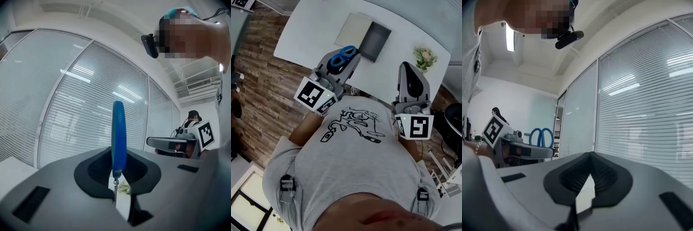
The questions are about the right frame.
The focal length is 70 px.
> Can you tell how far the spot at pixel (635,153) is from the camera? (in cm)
37.0 centimetres
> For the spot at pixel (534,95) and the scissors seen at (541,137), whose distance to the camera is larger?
The spot at pixel (534,95)
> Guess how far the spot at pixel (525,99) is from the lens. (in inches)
79.4 inches
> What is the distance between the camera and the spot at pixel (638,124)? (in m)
0.392 metres
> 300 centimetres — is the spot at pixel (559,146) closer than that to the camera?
Yes
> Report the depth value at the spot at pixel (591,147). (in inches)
28.5 inches
